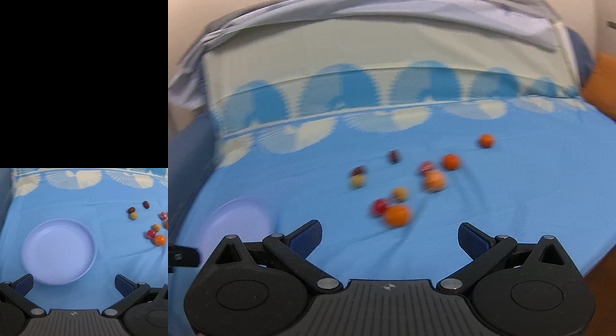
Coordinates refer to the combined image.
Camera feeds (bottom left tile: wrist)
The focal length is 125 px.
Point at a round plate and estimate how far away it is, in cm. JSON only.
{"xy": [38, 240], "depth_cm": 35.4}
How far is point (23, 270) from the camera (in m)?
0.313
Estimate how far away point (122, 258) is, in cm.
32.1
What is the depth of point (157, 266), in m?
0.296
